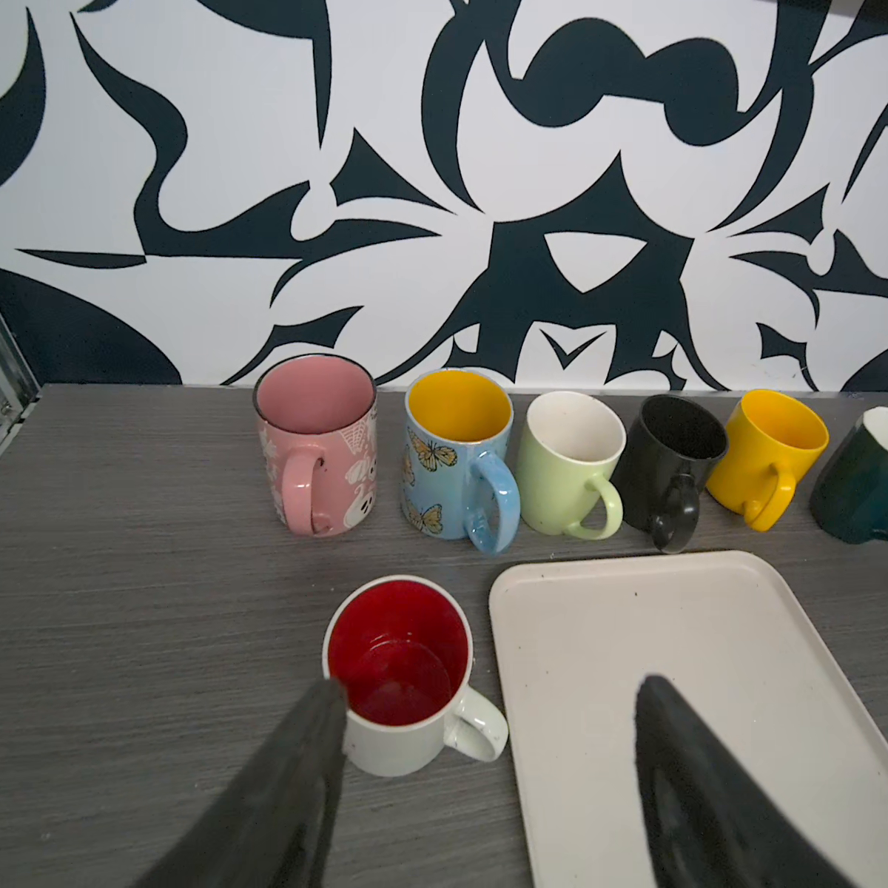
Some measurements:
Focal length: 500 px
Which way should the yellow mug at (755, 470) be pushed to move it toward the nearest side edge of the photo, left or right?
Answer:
right
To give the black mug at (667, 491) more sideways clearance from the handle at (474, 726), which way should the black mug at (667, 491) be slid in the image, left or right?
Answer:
right
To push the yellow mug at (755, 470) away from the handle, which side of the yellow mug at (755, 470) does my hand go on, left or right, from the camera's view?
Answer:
left
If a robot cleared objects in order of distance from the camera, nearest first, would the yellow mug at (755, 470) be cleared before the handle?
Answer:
no
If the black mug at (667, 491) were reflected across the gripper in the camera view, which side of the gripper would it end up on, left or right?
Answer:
left
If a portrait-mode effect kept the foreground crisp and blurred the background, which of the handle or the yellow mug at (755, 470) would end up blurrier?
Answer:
the yellow mug
